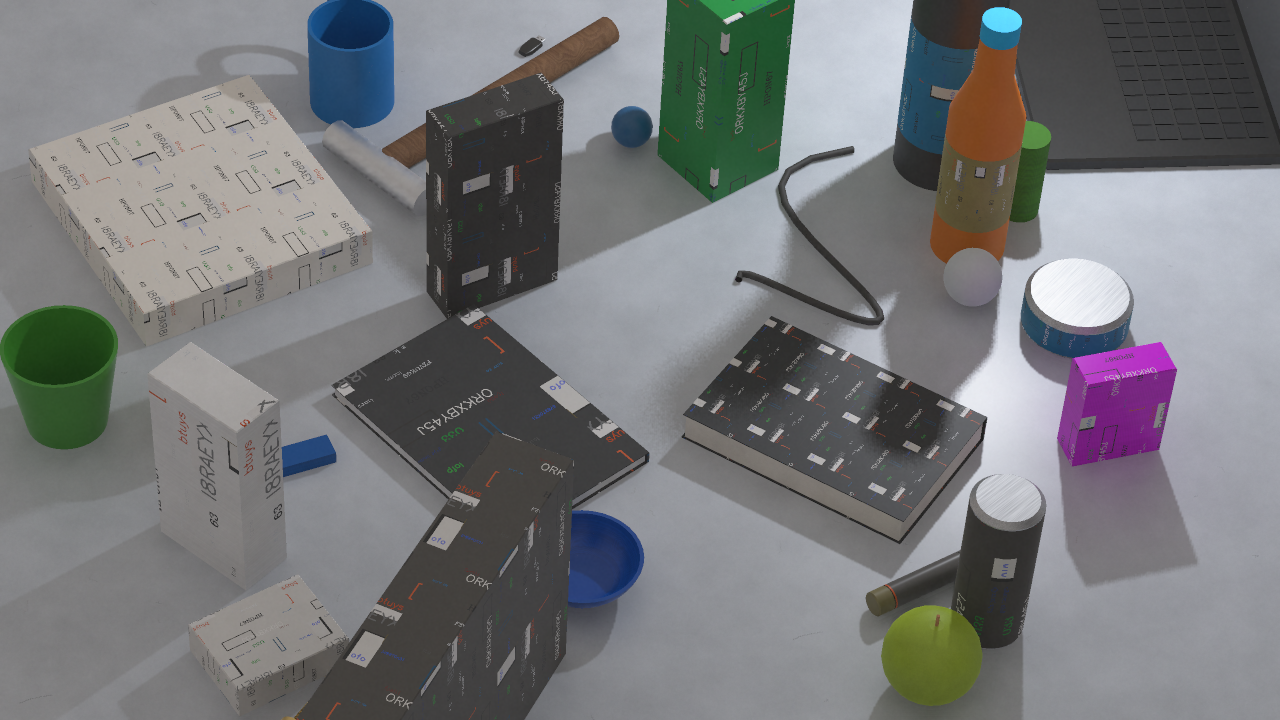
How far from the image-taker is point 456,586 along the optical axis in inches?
82.79

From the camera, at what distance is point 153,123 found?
8.712 ft

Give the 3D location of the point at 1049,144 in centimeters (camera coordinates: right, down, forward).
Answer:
(32.6, -17.1, 262.4)

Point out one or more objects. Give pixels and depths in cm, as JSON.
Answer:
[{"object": "book", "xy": [477, 397], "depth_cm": 248.8}]

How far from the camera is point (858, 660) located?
2.337 m

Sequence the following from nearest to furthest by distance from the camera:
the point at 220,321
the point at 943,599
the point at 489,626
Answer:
1. the point at 489,626
2. the point at 943,599
3. the point at 220,321

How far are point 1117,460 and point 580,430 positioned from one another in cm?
40.5

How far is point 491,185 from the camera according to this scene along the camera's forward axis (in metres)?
2.487

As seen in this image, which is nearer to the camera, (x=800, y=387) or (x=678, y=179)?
(x=800, y=387)

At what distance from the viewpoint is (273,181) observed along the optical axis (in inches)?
102.86

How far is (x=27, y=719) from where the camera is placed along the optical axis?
2267 mm

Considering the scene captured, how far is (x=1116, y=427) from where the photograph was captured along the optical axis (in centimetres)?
246.1

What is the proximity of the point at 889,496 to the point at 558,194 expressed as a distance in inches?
13.94

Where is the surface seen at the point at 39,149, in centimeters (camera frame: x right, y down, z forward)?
(-47.8, -16.8, 262.7)

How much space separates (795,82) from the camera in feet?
9.130

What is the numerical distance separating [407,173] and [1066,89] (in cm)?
56.6

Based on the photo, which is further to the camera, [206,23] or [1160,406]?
[206,23]

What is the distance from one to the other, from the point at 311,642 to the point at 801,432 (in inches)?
16.23
